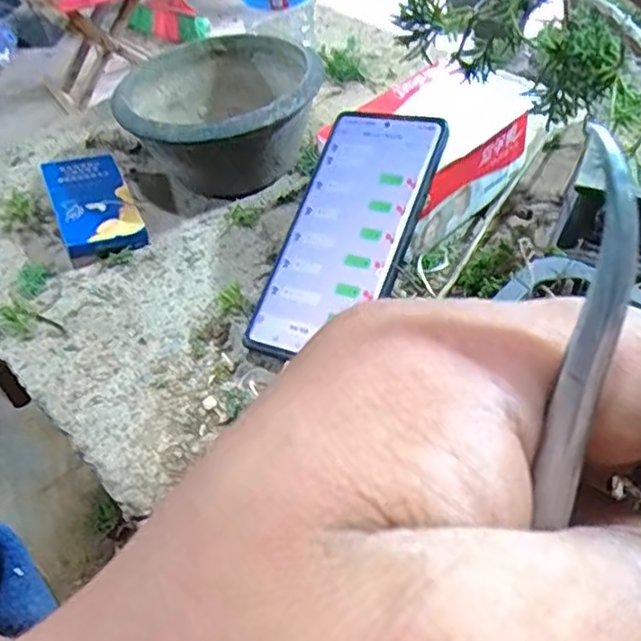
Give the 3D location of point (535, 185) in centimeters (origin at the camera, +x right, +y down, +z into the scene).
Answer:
(15.8, -10.0, 49.5)

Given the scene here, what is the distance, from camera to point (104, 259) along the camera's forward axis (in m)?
0.466

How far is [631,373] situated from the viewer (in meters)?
0.092

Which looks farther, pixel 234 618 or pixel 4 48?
pixel 4 48

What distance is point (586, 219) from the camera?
1.311 feet

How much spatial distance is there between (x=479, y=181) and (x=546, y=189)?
8.0 cm

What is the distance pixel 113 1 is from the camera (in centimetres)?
146.3

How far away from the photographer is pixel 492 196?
1.514 feet

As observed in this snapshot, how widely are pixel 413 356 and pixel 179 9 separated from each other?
1918mm

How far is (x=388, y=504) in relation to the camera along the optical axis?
70 mm

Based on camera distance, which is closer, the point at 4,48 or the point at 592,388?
the point at 592,388

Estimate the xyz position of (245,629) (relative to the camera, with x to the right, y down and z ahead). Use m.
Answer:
(-0.007, 0.029, 0.063)

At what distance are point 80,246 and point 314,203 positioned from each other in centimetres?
16.7

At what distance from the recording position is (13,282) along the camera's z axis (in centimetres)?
46.1

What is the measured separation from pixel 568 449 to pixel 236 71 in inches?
19.82

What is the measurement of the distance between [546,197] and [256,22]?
27.5 cm

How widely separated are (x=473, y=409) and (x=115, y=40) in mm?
1678

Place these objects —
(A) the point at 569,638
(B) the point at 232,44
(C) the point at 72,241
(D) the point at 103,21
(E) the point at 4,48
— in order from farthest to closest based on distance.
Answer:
(E) the point at 4,48 → (D) the point at 103,21 → (B) the point at 232,44 → (C) the point at 72,241 → (A) the point at 569,638

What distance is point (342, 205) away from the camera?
16.06 inches

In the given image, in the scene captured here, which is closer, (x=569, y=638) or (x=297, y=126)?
(x=569, y=638)

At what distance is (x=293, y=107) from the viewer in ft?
1.501

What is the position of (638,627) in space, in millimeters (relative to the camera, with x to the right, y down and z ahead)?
(33, 32, 71)

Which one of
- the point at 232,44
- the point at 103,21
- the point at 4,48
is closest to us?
the point at 232,44
